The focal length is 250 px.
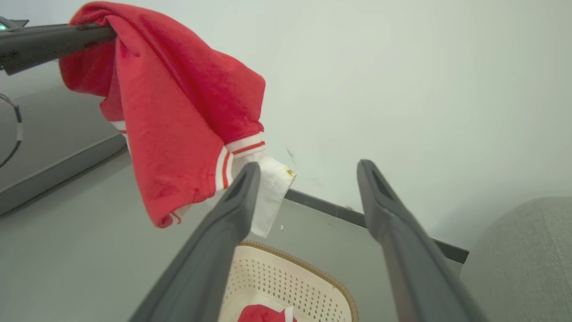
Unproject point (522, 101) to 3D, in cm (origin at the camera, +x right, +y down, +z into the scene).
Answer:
(37.2, -9.4, 36.1)

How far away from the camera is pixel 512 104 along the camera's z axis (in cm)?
37.1

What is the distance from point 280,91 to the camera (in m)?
0.593

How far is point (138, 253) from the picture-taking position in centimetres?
53.6

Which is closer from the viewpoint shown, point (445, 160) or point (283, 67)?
point (445, 160)

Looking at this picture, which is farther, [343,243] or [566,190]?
[343,243]

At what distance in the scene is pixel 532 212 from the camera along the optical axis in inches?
13.94

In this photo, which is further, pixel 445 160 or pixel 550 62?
pixel 445 160

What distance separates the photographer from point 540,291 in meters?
0.260

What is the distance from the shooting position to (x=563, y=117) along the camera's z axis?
34.2 centimetres

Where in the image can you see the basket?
(295, 281)

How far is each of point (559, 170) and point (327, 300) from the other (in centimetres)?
44.3

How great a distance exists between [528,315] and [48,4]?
150.4cm

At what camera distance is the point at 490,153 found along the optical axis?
1.379 ft

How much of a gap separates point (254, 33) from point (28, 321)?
70.6cm

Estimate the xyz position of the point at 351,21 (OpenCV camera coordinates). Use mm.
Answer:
(118, -253, 439)

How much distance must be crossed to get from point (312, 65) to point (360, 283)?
476 mm

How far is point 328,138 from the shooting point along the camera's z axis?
58.3cm
